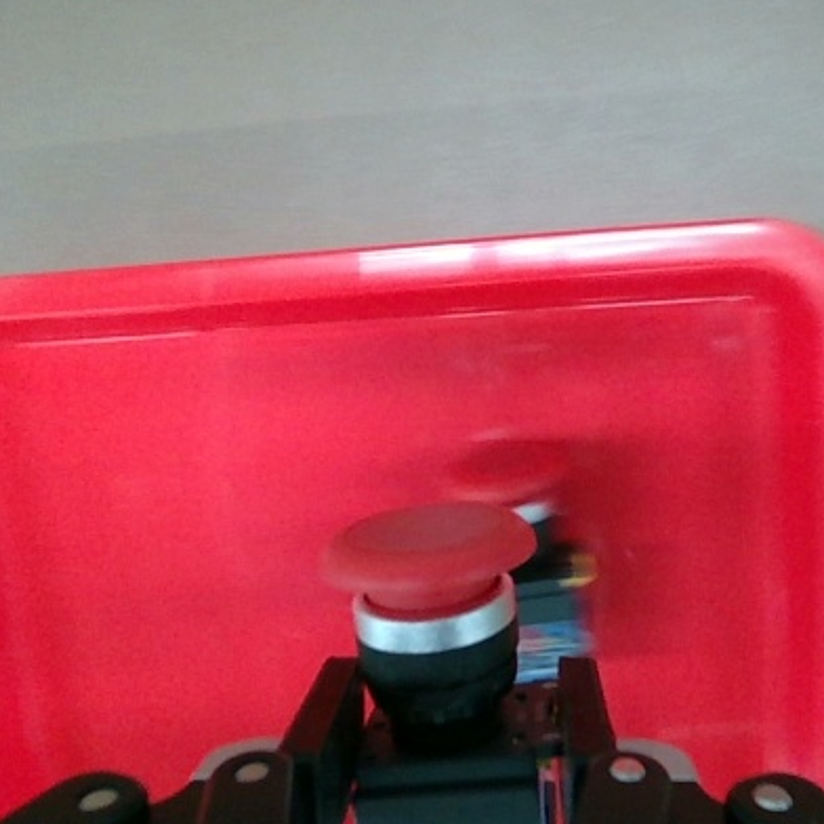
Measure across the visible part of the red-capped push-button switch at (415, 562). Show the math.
True size ≈ 4.2 cm
Opposite edges: (325, 577), (537, 542)
Size in pixels = √((537 - 325)² + (577 - 542)²) = 215 px
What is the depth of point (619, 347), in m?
0.272
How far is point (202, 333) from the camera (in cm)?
28.1
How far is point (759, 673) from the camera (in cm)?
29.2
